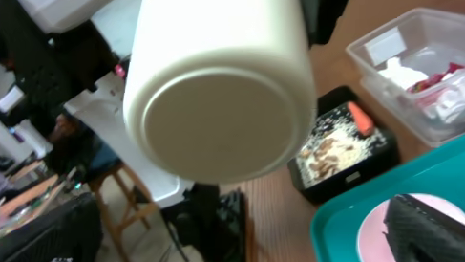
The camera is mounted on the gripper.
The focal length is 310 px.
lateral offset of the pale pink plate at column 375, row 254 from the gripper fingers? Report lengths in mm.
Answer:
My estimate is 161 millimetres to the right.
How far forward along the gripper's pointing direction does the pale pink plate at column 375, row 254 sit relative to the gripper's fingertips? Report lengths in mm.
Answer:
Around 194 millimetres to go.
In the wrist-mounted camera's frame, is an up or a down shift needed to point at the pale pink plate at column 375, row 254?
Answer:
It's down.
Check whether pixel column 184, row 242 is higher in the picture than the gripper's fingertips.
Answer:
No.
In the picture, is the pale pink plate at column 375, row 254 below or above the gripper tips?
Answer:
In the picture, the pale pink plate at column 375, row 254 is below the gripper tips.
